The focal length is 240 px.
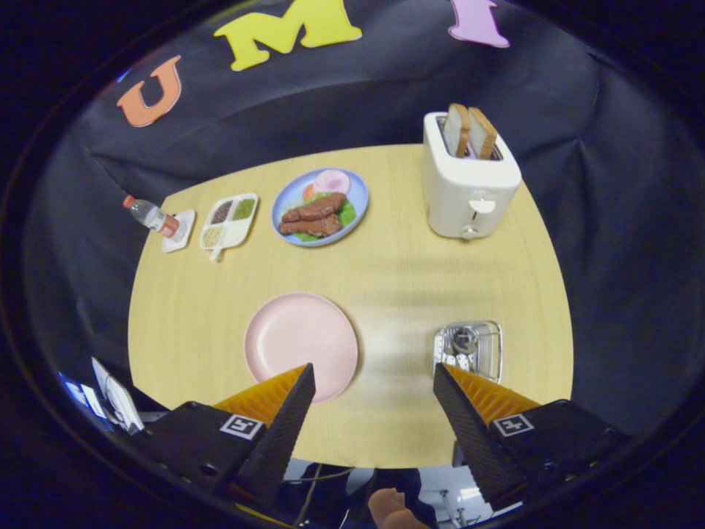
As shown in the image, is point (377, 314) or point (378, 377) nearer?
point (378, 377)

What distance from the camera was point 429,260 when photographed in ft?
1.308

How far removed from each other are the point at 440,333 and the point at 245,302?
36.1 cm

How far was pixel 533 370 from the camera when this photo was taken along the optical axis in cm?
26.9

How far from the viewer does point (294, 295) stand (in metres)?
0.392

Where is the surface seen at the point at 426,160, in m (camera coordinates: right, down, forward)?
(0.125, -0.214, 0.369)

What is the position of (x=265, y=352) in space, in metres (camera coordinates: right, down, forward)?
(-0.158, 0.174, 0.372)

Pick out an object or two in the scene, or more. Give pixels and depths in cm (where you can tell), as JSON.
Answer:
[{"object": "white toaster", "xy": [470, 184], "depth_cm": 26.2}, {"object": "wire cutlery holder", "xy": [468, 351]}, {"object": "table", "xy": [374, 433], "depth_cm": 28.8}, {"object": "pink plate", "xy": [300, 345], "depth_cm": 37.0}]

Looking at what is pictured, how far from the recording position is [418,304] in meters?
0.371

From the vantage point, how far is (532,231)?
1.235ft

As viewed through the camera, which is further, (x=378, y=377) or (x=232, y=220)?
(x=232, y=220)

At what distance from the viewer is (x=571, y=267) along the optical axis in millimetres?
594

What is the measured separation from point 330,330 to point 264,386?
0.268m

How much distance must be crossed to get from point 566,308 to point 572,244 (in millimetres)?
515

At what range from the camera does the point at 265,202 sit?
53.1 cm

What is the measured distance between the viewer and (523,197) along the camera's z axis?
412 mm

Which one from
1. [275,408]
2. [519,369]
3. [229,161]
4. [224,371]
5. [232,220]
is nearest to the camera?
[275,408]

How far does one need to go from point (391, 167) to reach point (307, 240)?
0.917ft
